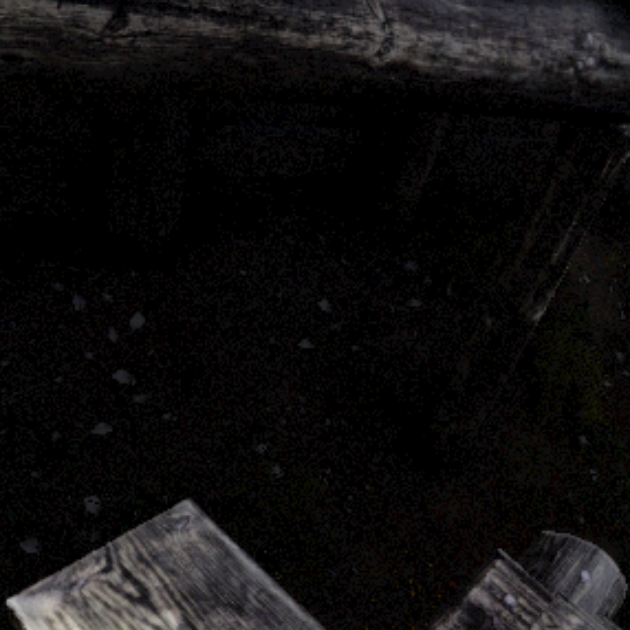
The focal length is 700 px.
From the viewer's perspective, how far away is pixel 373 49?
8.84 ft

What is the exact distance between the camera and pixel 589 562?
1945mm

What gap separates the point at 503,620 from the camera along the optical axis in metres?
1.80

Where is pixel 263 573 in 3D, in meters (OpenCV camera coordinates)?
(-0.11, 0.67, 1.90)

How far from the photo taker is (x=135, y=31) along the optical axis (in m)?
2.38

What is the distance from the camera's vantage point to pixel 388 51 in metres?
2.72

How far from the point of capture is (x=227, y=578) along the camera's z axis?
1.89m

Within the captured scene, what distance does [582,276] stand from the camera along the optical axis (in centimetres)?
719

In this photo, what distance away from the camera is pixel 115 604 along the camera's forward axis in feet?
5.97

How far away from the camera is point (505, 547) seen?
5.70m

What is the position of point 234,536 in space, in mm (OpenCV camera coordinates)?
(-482, 1477, 4920)
